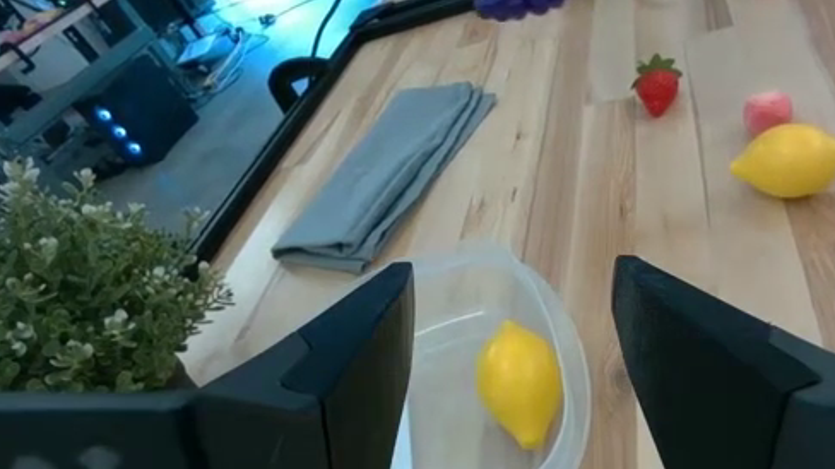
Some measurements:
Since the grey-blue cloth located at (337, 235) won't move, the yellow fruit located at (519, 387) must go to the left in the image to meet it.
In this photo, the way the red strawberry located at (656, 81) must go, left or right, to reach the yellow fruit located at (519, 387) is left.
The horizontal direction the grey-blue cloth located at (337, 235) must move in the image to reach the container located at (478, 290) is right.
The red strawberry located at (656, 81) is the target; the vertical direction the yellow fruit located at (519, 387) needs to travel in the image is up.
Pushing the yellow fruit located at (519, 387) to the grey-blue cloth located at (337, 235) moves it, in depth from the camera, farther
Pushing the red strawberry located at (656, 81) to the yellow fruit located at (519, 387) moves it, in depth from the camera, closer
